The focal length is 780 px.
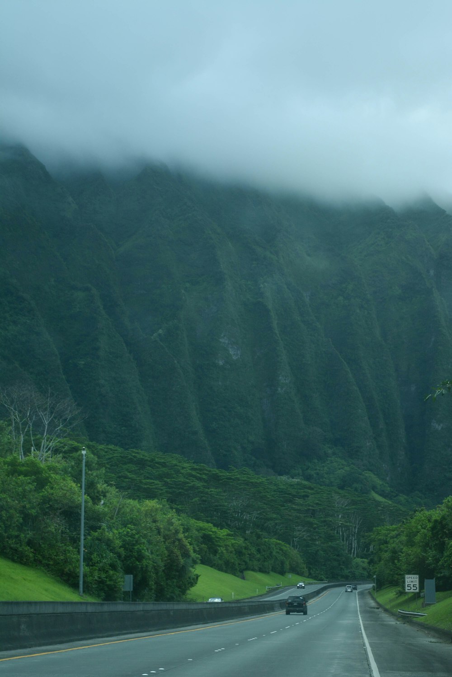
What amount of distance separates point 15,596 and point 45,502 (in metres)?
12.1

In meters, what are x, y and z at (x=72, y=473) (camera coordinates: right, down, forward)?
(-13.42, 11.82, 68.25)

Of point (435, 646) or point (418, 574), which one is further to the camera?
point (418, 574)

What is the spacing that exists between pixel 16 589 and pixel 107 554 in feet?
34.0

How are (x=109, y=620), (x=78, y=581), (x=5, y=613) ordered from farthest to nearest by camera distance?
(x=78, y=581), (x=109, y=620), (x=5, y=613)

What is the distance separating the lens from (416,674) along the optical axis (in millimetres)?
17359

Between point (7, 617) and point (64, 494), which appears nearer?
point (7, 617)

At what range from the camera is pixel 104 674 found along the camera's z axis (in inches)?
632

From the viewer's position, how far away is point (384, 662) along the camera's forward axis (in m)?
20.5

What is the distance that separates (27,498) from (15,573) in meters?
7.06

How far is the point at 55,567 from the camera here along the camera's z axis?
4866 cm

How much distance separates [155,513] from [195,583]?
741 cm

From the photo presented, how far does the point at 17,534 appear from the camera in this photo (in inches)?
1901

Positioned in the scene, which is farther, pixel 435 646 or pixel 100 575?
pixel 100 575

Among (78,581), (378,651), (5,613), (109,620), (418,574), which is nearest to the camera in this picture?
(5,613)

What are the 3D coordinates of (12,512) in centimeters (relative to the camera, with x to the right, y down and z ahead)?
(-1281, 1046, 4694)

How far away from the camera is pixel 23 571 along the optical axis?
153 feet

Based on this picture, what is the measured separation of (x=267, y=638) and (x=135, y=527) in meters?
30.8

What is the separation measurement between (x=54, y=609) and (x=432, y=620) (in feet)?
74.3

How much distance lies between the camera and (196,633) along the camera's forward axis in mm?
33594

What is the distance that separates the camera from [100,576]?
49.6 metres

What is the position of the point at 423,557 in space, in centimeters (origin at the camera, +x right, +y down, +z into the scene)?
(1431, 1583, 5650)

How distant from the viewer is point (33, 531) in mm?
49406
